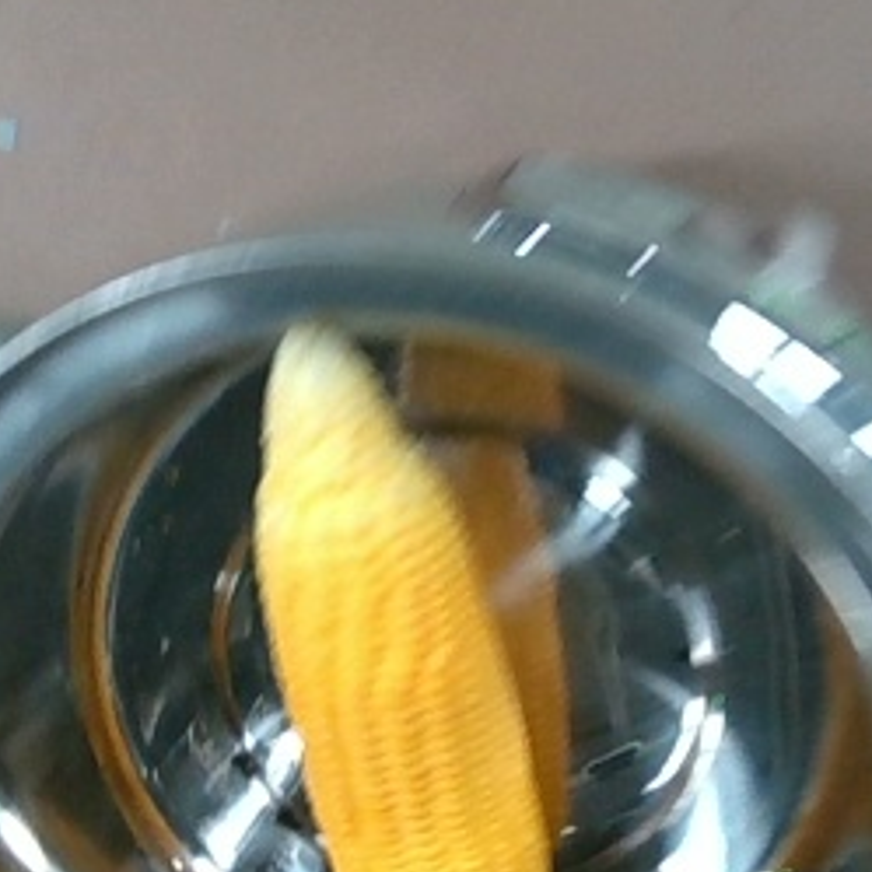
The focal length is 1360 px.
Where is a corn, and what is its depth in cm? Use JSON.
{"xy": [376, 614], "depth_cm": 26.7}
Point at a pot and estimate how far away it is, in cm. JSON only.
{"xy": [57, 737], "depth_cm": 32.1}
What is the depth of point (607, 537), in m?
0.329
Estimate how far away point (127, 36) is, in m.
0.374
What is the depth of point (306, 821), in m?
0.345
